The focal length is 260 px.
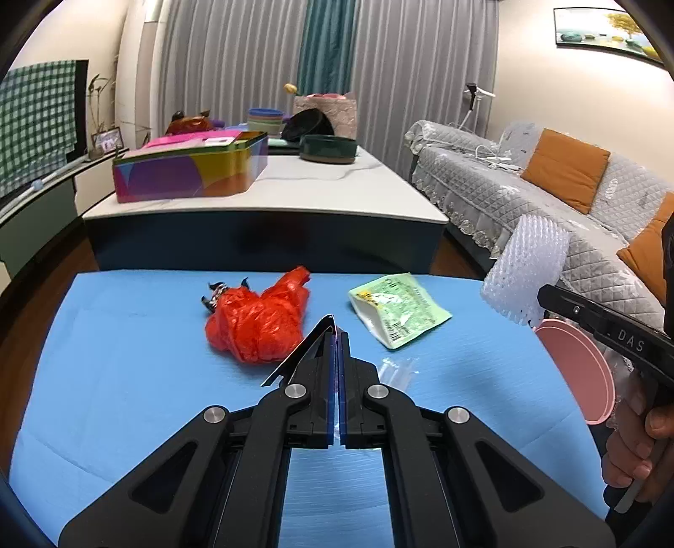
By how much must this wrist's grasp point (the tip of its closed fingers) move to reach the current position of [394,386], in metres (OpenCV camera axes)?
(0.057, 0.075, 0.105)

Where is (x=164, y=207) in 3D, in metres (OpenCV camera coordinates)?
(-0.241, -0.095, 0.295)

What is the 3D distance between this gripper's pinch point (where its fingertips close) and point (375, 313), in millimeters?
178

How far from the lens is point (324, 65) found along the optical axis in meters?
1.519

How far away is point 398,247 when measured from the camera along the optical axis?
1.197 ft

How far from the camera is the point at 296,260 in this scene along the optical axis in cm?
35.8

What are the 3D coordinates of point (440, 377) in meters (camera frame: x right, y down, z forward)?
(0.111, 0.110, 0.248)

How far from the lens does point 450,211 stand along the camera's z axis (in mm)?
1193

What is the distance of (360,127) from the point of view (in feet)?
6.205

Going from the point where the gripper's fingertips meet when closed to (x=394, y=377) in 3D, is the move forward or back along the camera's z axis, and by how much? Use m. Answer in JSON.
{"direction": "forward", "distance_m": 0.114}

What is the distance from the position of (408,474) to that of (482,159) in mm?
1777

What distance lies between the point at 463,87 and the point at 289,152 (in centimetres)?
210.8

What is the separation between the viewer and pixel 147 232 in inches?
11.97

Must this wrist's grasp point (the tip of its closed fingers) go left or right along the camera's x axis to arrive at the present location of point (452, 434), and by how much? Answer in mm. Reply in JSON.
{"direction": "right", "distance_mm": 32}

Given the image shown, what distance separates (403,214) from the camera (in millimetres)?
340

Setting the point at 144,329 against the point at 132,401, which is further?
the point at 144,329

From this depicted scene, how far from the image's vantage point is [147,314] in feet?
0.871

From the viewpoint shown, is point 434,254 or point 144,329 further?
point 434,254

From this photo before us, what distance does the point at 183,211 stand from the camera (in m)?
0.298

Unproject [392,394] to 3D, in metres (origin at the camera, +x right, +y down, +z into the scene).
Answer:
(0.018, 0.039, 0.077)

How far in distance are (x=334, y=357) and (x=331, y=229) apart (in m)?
0.252

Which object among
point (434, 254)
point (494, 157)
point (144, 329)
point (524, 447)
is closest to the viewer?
point (524, 447)

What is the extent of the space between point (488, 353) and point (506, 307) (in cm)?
14.3

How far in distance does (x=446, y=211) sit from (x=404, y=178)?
1.087 meters

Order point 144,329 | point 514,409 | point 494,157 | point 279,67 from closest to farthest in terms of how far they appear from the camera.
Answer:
point 514,409 < point 144,329 < point 494,157 < point 279,67

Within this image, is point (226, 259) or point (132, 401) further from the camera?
point (226, 259)

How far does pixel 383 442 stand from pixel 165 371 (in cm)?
24.5
